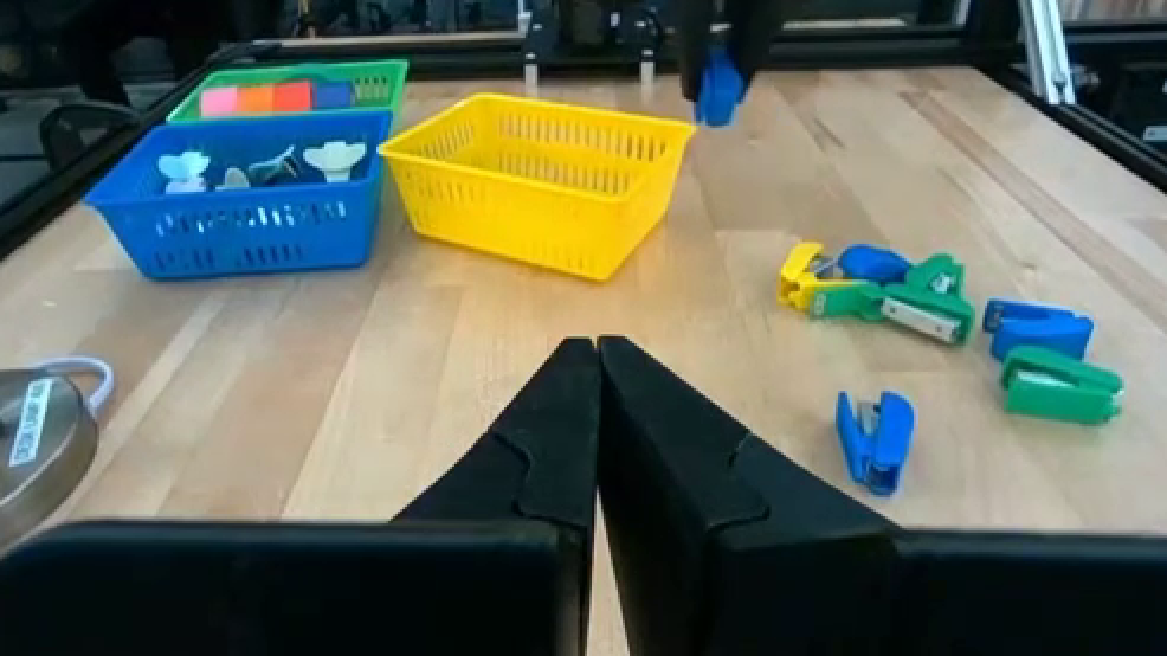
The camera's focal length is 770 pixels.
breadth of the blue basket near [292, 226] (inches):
6
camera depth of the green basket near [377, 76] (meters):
0.59
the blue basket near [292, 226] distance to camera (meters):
0.41
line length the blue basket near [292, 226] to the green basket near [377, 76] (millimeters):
214
